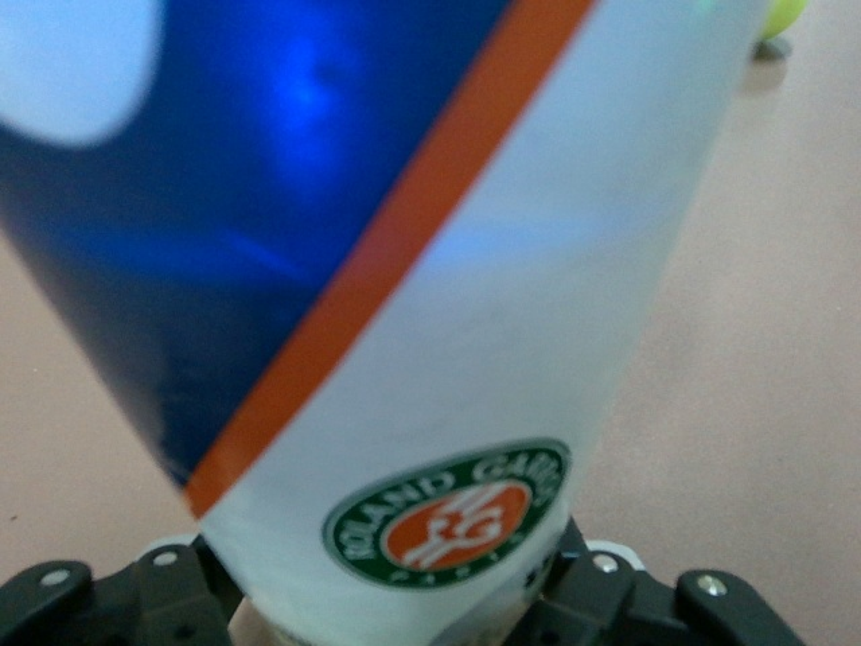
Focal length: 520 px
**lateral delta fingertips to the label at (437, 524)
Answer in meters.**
0.011 m to the right

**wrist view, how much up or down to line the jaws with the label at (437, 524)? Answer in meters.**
0.048 m up

